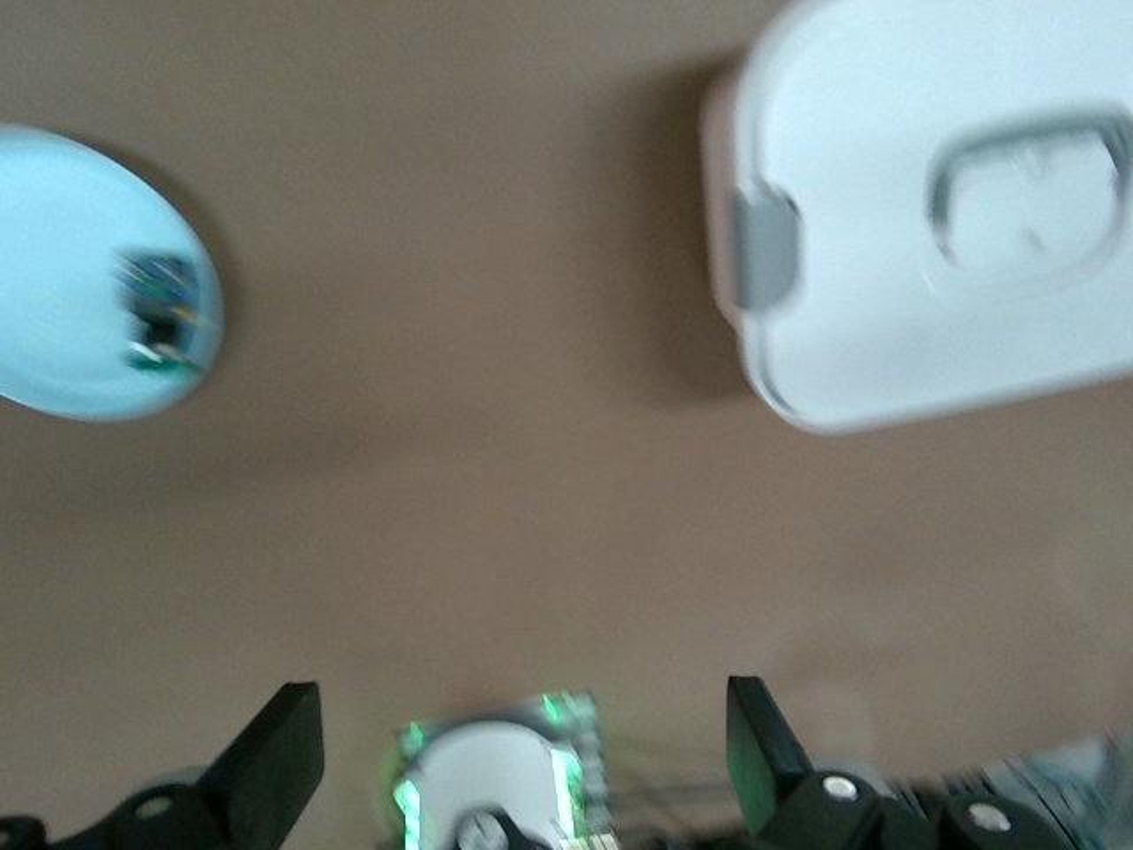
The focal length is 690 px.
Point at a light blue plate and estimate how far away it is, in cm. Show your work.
Location: (77, 211)
Endpoints: (111, 162), (111, 418)
Span in pixels = 418 − 162 = 256 px
True span ≈ 17.5 cm
Distance = focal length × true span / span in pixels = 690 × 17.5 / 256 = 47.2 cm
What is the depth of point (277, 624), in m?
0.601
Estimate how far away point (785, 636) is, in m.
0.702
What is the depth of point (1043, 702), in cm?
81.5
